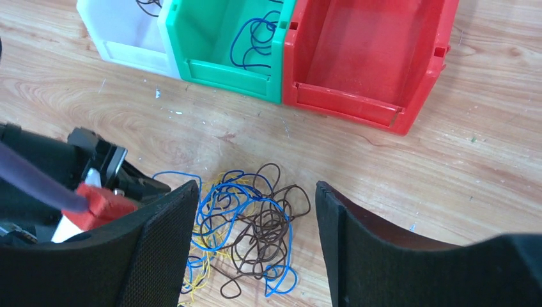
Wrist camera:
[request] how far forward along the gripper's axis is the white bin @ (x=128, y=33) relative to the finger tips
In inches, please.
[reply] 10.4 inches from the fingertips.
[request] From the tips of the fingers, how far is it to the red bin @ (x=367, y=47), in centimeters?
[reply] Around 21.9 centimeters to the red bin @ (x=367, y=47).
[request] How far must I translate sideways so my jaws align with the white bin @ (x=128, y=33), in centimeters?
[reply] Approximately 17.7 centimeters left.
